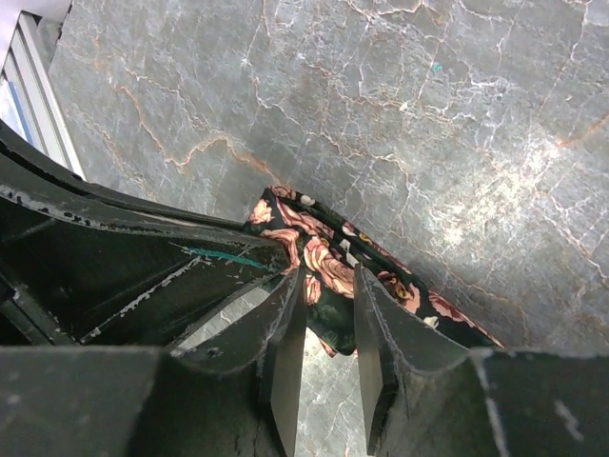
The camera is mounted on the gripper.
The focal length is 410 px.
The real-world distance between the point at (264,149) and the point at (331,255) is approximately 78 millimeters.
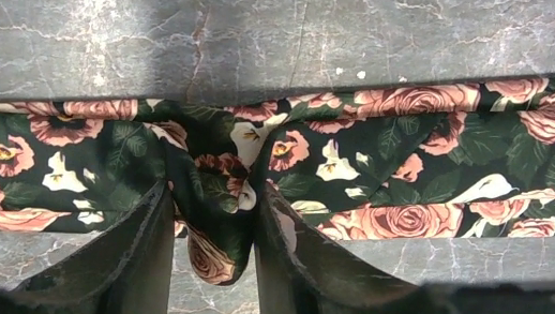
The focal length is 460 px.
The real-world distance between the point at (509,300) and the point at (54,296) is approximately 54 millimeters.
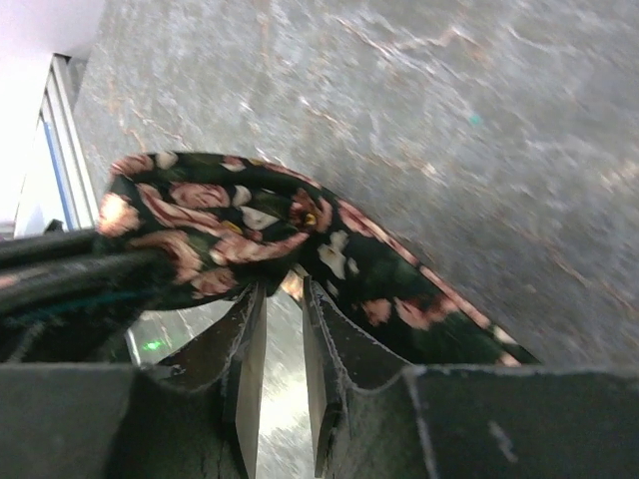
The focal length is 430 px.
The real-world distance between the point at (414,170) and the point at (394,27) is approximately 46 millimeters.
